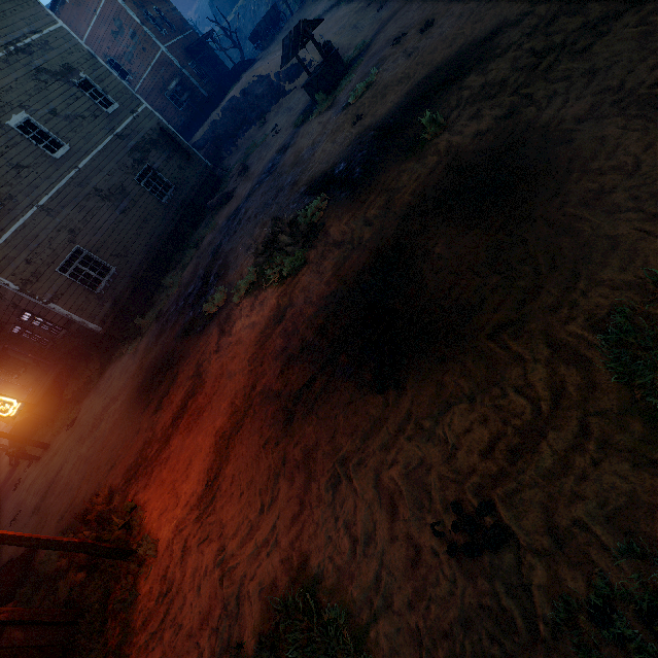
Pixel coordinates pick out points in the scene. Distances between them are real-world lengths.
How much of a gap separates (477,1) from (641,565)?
11.3 m

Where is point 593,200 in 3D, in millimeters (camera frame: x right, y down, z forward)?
(2578, -1256, 3220)

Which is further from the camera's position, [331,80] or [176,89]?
[176,89]

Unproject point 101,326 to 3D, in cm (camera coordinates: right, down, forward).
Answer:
(-897, -9, 1295)

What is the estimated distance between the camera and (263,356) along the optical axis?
579cm

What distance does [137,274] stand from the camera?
14562 mm

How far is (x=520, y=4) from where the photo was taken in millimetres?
6380

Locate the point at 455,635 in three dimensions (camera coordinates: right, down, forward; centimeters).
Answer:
(84, 203, 218)

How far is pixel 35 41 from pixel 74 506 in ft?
60.6

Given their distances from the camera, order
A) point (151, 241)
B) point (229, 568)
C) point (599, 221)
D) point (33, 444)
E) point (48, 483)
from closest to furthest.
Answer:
point (599, 221), point (229, 568), point (48, 483), point (33, 444), point (151, 241)

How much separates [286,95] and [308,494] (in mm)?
23402

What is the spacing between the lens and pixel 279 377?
511 centimetres

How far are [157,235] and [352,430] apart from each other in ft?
51.9

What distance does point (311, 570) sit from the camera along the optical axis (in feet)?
10.1

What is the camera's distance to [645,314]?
8.07 feet

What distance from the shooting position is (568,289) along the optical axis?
2.93m

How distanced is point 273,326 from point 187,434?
2.53 metres

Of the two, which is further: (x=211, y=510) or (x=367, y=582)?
(x=211, y=510)

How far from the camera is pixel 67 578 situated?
5493 millimetres

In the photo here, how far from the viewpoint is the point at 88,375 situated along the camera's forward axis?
14.0 meters

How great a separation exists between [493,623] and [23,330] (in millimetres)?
18400

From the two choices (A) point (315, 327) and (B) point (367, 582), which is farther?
(A) point (315, 327)

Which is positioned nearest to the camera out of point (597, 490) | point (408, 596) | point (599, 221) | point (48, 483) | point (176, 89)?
point (597, 490)
